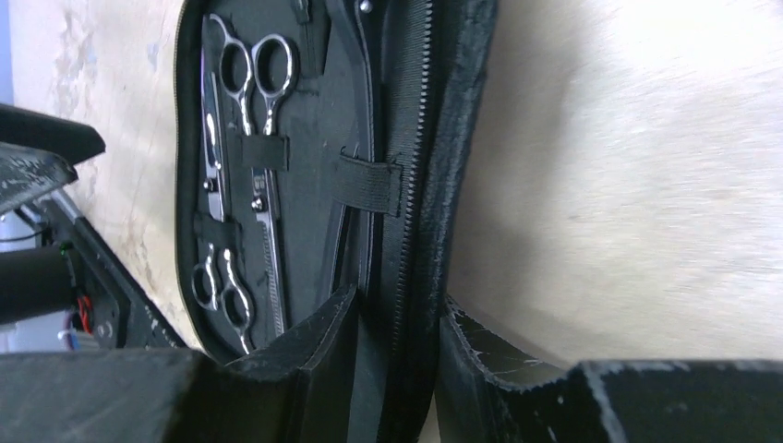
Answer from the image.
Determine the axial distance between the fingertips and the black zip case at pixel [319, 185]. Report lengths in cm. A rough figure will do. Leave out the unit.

5

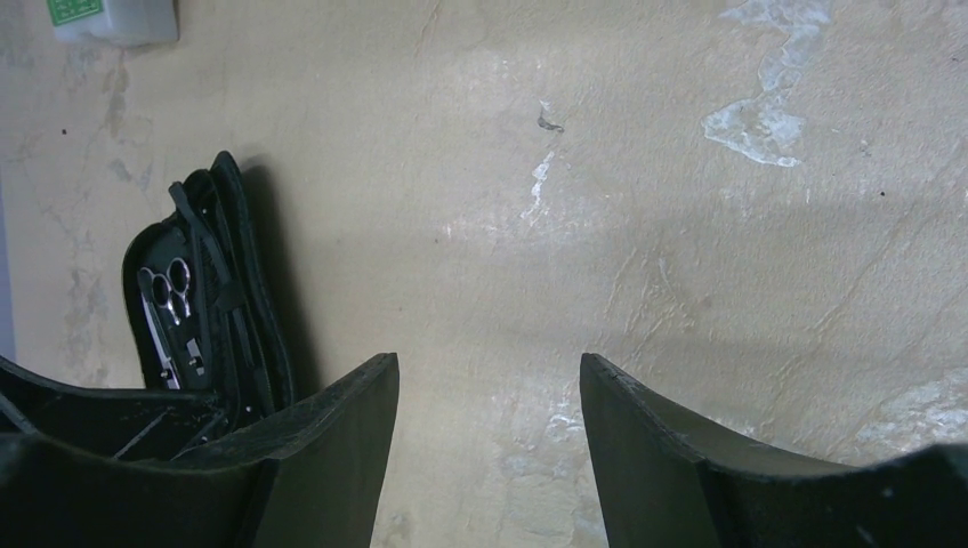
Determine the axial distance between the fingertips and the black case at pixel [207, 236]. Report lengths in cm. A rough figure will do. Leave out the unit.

13

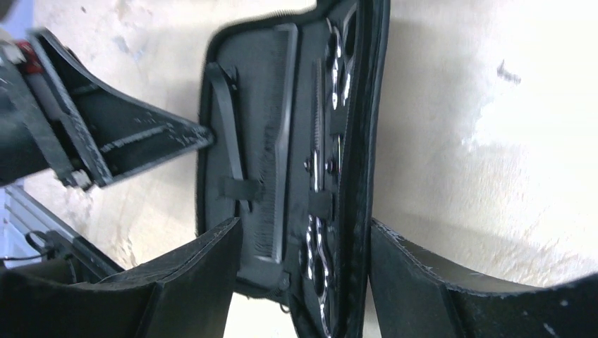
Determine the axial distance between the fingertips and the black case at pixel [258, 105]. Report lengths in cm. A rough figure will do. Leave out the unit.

11

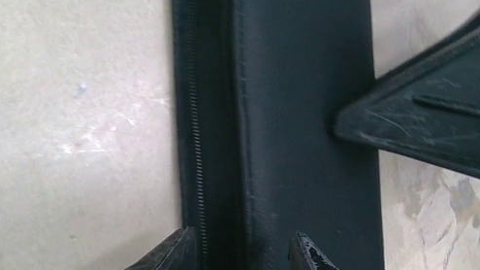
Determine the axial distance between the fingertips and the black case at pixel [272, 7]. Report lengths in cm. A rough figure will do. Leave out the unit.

9

